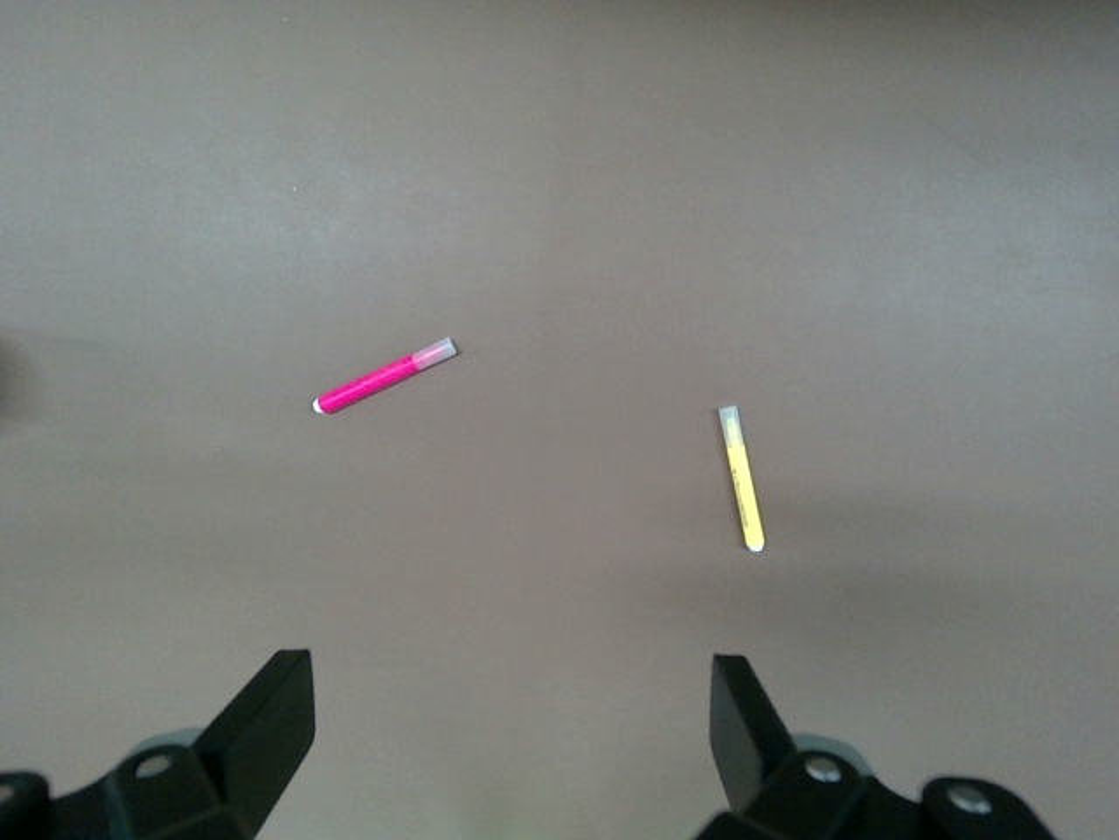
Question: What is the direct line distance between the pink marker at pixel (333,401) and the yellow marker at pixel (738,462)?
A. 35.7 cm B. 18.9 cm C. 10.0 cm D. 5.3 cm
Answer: A.

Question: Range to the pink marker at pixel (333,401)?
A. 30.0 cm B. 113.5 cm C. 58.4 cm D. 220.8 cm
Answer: C.

